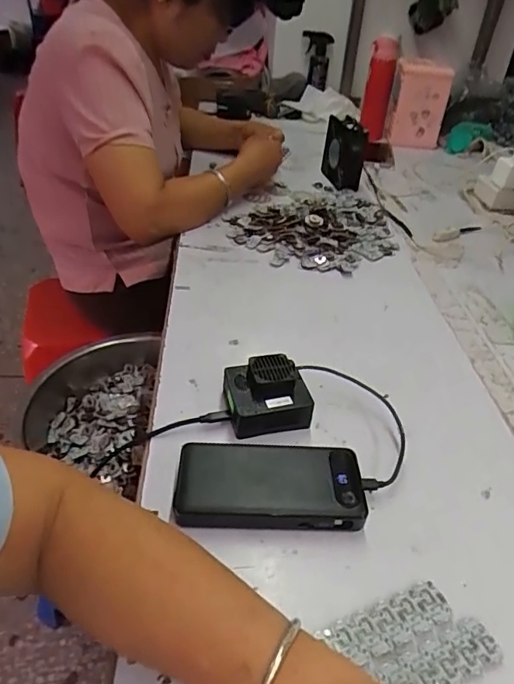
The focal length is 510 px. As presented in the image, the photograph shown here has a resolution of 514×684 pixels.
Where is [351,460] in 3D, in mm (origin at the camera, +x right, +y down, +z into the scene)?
(84, 106, 453)

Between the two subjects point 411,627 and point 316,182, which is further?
point 316,182

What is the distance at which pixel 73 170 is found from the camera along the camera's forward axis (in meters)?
0.811

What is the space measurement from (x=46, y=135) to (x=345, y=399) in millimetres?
595

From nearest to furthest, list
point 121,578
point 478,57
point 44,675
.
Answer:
point 121,578 < point 44,675 < point 478,57

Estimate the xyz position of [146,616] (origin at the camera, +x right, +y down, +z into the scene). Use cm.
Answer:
(-5.8, 14.5, 26.8)

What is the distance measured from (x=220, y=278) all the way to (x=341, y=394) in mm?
270

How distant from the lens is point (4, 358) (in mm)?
1608

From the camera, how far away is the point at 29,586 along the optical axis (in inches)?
11.54

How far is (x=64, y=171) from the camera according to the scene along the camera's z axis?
0.817 meters

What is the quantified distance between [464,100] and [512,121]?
0.173m

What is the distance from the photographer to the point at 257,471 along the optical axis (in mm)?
429

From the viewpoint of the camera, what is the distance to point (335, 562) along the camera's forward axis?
1.310 ft

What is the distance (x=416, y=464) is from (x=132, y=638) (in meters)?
0.307

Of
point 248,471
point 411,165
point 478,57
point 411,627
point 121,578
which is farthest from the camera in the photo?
point 478,57

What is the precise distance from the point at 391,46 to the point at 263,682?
1521 millimetres

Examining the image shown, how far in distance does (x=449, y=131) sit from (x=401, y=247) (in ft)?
2.474

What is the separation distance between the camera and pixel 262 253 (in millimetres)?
801

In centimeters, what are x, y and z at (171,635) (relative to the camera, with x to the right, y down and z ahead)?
(-4.4, 15.2, 26.3)

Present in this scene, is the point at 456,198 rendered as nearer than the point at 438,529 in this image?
No

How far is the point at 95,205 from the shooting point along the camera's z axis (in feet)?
2.840

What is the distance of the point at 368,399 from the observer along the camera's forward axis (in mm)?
534

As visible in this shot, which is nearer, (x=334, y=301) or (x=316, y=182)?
(x=334, y=301)
